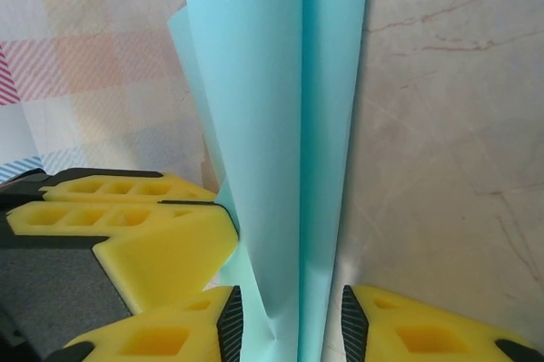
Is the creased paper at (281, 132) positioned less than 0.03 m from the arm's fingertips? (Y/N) N
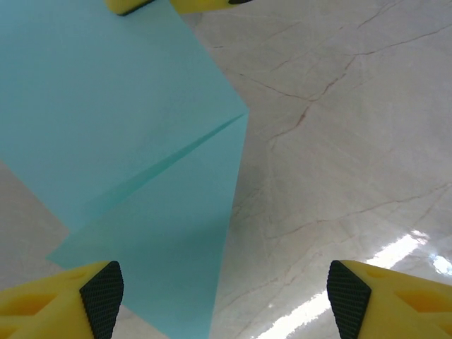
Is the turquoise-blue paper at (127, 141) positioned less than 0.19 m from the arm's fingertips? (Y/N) Y
